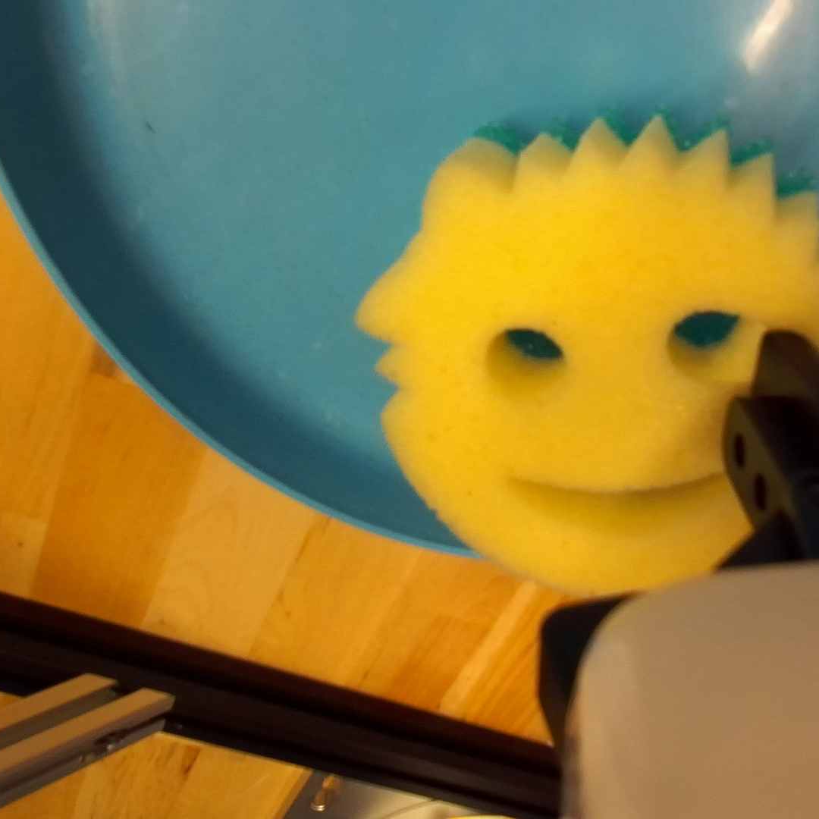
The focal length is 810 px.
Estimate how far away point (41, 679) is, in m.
0.248
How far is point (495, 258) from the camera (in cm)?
14.7
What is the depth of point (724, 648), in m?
0.071
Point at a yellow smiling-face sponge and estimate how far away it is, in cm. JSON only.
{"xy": [613, 410], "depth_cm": 16.0}
